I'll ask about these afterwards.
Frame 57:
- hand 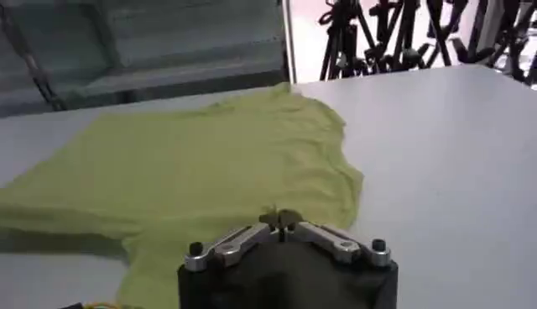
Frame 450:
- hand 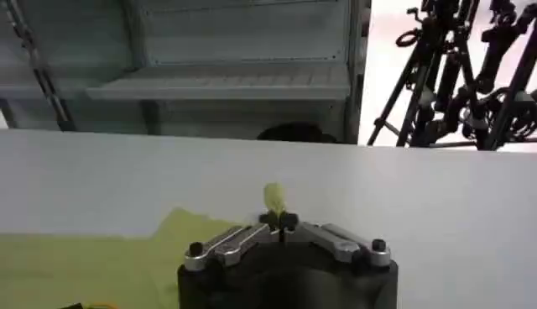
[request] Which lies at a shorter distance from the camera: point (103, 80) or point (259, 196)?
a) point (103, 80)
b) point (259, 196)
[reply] b) point (259, 196)
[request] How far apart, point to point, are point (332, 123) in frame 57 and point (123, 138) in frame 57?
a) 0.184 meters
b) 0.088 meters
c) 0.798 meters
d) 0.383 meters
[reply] d) 0.383 meters
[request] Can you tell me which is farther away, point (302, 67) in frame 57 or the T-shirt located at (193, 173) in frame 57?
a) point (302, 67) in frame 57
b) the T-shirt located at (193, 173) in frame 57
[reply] a) point (302, 67) in frame 57
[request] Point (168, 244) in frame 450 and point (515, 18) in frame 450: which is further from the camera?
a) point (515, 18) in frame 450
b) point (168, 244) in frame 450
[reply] a) point (515, 18) in frame 450
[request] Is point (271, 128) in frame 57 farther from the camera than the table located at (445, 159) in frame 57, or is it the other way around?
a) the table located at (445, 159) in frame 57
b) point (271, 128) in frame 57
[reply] b) point (271, 128) in frame 57
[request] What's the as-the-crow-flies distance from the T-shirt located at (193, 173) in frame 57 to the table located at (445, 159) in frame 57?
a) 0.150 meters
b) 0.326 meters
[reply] b) 0.326 meters
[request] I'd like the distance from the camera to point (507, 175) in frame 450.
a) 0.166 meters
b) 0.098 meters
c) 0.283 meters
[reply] c) 0.283 meters
